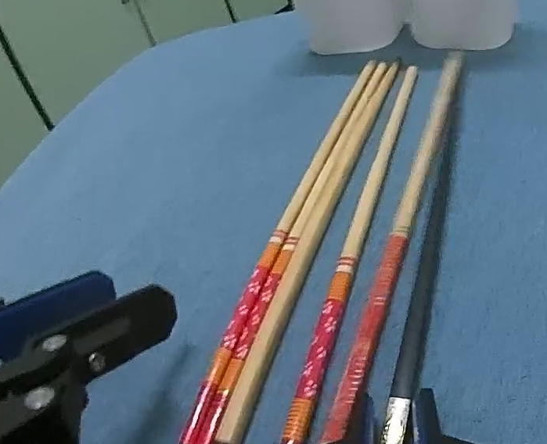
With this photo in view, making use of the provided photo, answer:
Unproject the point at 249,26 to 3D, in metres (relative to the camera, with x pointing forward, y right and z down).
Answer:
(0.437, -0.031, -0.186)

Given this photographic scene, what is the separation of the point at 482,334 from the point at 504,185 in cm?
6.8

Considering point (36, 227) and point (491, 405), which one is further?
point (36, 227)

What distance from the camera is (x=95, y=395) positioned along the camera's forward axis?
15.9 centimetres

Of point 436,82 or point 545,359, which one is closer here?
point 545,359

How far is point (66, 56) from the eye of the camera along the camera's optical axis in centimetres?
138.9

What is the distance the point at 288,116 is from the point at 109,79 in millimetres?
304

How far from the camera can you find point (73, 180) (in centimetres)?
30.8

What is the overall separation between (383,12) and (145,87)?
218mm

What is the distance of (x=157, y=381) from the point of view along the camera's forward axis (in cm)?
15.3

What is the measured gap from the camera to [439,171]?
0.593ft

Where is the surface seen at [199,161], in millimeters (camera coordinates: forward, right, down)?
(255, -40, -32)

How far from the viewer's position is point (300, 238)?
17.2 cm

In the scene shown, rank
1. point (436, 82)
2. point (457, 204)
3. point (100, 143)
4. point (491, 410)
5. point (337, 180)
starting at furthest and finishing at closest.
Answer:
1. point (100, 143)
2. point (436, 82)
3. point (337, 180)
4. point (457, 204)
5. point (491, 410)

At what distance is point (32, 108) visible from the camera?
4.394 feet

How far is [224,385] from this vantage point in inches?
5.35

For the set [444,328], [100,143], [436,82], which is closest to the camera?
[444,328]

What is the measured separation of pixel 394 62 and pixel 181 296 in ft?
0.584

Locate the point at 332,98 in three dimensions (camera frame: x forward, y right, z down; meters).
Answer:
(0.259, 0.030, -0.069)

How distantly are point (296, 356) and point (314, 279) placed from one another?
3.0 centimetres

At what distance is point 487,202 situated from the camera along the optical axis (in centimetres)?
16.0

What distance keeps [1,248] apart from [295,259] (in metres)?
0.225
